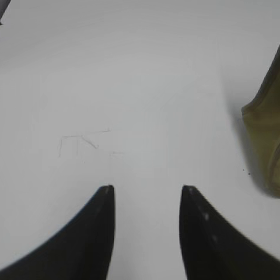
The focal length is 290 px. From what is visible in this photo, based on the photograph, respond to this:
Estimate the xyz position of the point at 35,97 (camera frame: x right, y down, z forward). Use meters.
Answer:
(-0.127, -0.053, 0.352)

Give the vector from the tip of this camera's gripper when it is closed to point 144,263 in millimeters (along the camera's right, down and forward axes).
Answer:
(0, 68, 109)

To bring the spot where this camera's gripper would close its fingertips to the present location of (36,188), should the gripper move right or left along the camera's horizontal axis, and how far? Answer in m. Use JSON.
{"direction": "left", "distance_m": 0.100}

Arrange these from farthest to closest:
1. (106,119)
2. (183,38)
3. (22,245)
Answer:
(183,38) → (106,119) → (22,245)

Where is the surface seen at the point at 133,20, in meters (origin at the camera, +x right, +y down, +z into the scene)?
(-0.011, -0.202, 0.480)

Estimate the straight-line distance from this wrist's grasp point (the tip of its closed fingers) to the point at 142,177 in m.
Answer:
0.161

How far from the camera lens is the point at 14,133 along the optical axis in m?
0.314

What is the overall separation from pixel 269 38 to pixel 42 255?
0.476 meters

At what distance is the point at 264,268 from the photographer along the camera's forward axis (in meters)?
0.066

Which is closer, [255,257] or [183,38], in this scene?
[255,257]

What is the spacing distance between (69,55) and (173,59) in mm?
149

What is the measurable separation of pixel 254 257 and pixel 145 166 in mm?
220

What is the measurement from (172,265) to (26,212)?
0.436 ft

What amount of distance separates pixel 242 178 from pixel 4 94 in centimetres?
29.2

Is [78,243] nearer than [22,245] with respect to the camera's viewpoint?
Yes

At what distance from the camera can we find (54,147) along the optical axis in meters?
0.303

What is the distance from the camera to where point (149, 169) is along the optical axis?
28.8cm

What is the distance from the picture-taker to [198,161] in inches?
11.55

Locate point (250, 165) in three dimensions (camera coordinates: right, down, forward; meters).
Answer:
(0.111, 0.026, 0.291)

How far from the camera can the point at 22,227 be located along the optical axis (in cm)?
24.8

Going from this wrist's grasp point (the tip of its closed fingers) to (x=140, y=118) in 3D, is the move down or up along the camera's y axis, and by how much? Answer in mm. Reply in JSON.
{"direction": "up", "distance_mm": 55}

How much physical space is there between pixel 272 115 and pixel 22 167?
0.253 m

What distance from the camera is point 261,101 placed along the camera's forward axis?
0.291 m

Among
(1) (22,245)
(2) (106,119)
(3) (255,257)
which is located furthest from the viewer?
(2) (106,119)

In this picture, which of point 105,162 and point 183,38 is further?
point 183,38

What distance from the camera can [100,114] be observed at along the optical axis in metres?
0.335

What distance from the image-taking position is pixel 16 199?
0.868 feet
